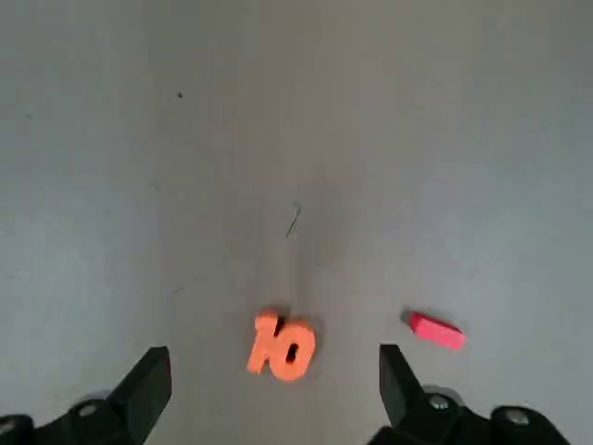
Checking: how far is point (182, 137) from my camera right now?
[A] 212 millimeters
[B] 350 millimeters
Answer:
A
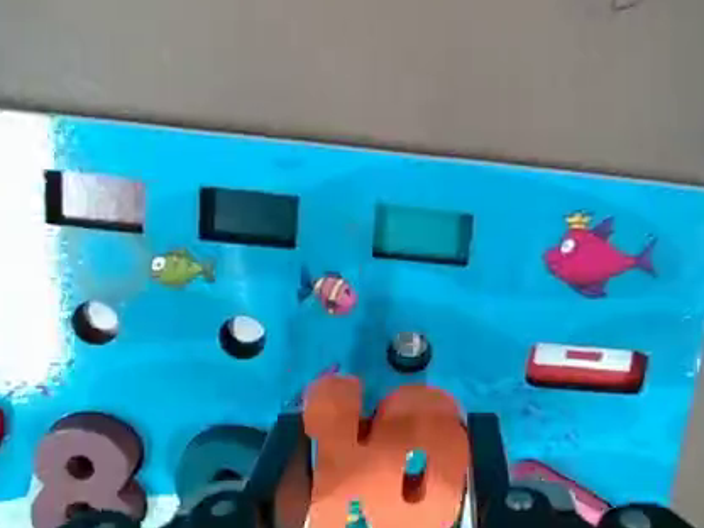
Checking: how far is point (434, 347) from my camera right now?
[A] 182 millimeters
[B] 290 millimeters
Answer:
A
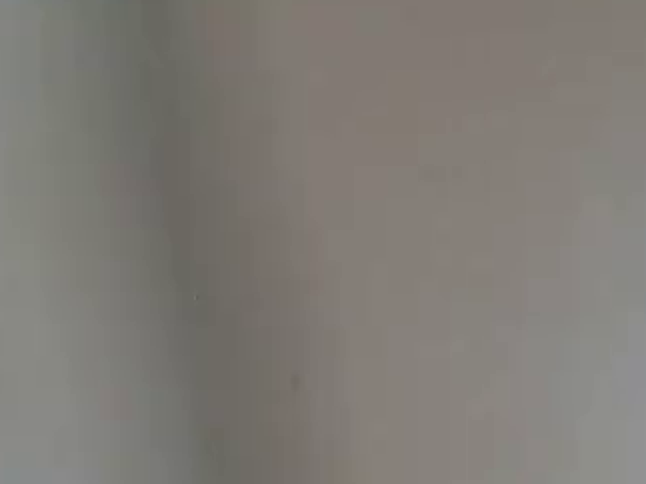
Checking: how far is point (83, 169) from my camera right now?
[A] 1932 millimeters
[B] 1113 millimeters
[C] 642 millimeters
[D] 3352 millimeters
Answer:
C
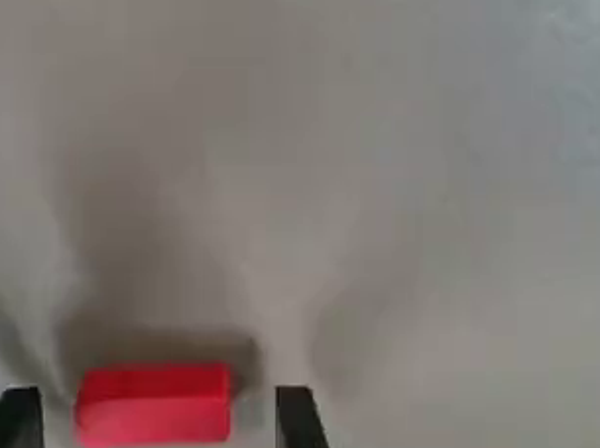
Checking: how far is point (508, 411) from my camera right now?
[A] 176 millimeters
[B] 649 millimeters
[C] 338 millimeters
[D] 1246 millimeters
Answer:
A
